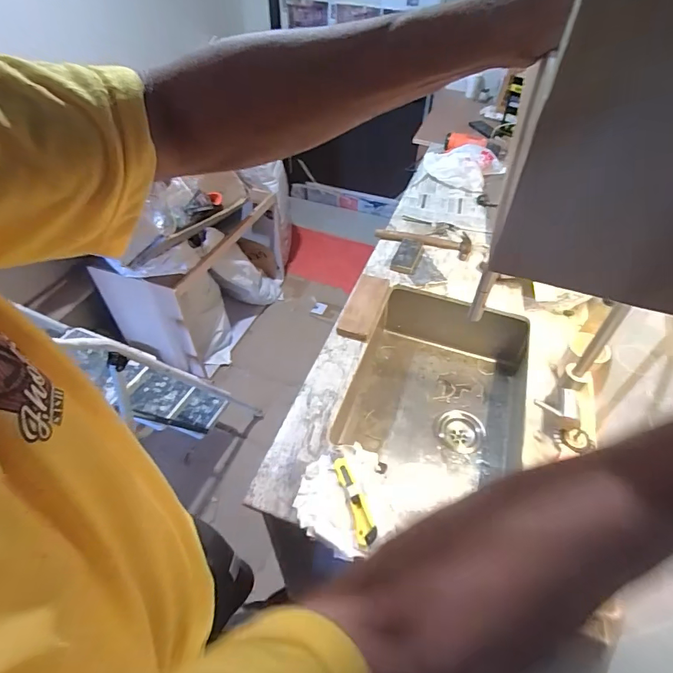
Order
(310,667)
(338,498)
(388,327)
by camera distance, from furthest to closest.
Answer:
(388,327) → (338,498) → (310,667)

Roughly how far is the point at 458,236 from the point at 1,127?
1216mm

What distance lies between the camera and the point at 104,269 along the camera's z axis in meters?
1.611

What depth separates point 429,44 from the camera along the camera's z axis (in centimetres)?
24.5

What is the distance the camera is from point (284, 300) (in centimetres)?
245.2

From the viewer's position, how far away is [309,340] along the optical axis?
231.6 centimetres

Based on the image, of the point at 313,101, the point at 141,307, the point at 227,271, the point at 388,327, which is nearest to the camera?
the point at 313,101

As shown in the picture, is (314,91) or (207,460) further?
(207,460)

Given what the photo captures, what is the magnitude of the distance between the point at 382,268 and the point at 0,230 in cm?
100.1

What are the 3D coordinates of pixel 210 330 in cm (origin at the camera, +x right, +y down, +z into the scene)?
(-56.6, -2.9, 195.4)

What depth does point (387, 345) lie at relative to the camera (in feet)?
4.278

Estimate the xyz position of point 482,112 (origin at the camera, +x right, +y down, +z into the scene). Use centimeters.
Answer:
(69.5, -106.4, 190.1)

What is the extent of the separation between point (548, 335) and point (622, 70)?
0.978 metres

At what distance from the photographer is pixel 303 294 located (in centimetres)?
247.8

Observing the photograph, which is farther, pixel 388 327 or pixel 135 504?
pixel 388 327

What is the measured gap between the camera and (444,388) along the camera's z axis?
120.6cm

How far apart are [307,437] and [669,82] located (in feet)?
2.545

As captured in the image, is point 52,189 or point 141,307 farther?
point 141,307

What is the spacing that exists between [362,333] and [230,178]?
120.6 centimetres

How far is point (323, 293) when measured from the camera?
2.487 meters

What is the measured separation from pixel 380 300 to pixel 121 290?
1.133 metres

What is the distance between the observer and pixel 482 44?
0.767ft

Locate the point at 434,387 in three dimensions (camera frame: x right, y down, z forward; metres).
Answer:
(0.284, 0.145, 1.211)
